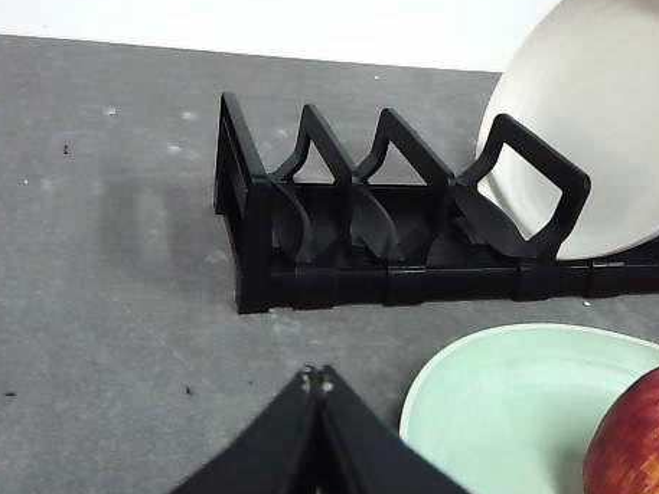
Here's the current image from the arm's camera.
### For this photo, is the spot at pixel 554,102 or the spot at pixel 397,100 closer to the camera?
the spot at pixel 554,102

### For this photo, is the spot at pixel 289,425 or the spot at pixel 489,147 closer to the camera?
the spot at pixel 289,425

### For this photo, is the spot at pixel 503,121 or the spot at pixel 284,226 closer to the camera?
the spot at pixel 284,226

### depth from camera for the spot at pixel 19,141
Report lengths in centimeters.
approx. 46.9 centimetres

